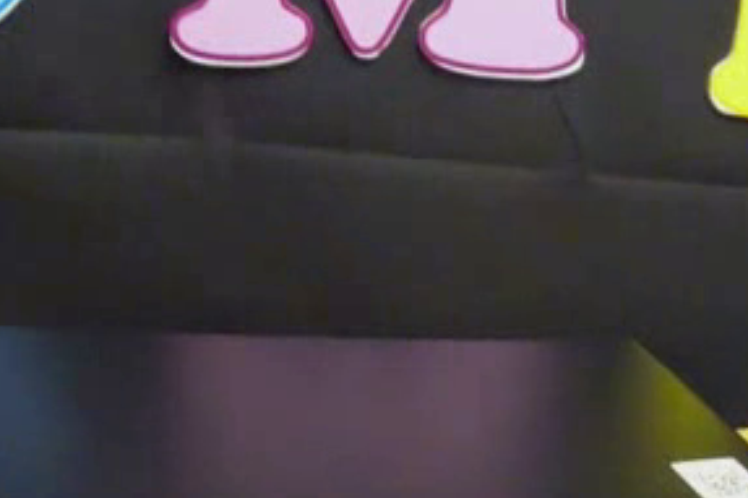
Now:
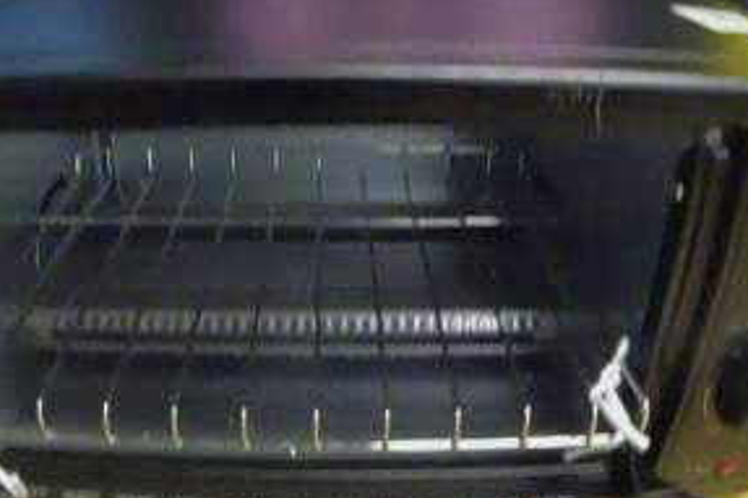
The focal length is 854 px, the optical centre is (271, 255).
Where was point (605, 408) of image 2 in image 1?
out of view
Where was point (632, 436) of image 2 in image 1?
out of view
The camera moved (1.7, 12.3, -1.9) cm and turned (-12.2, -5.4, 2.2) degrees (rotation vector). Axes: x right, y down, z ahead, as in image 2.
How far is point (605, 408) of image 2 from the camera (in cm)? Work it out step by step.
In image 1: out of view, so can't triangulate
Depth ≈ 27.9 cm
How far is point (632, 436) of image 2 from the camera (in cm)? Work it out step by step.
In image 1: out of view, so can't triangulate
Depth ≈ 27.3 cm
